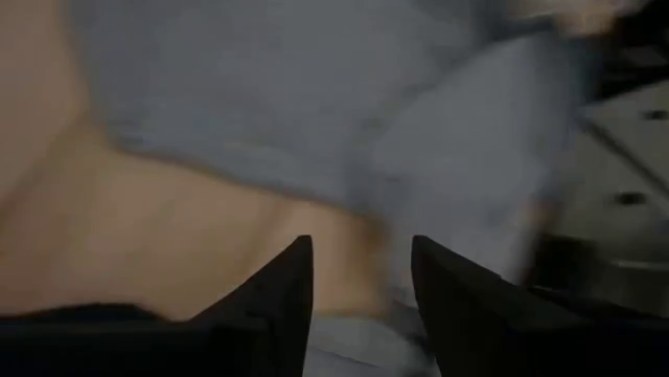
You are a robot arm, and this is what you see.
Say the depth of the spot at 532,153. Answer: 0.335 m
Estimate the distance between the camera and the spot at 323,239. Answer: 0.253 m
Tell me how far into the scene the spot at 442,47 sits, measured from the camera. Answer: 0.318 m
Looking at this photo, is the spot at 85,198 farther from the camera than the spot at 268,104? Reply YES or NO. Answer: NO
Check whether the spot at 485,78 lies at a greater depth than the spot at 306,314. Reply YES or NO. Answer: YES
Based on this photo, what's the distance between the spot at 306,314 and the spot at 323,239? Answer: 0.163 m
